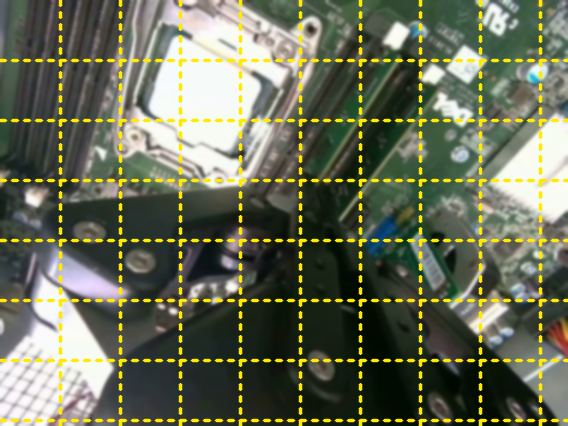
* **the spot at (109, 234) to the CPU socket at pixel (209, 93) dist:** 3.9 inches
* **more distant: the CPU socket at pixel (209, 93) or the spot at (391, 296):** The CPU socket at pixel (209, 93)
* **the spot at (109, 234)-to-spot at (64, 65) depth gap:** 3.3 inches
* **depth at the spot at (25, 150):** 7.2 inches
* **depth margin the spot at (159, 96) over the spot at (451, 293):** 1.2 inches
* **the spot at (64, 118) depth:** 6.8 inches
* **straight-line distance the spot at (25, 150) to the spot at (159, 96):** 3.4 inches
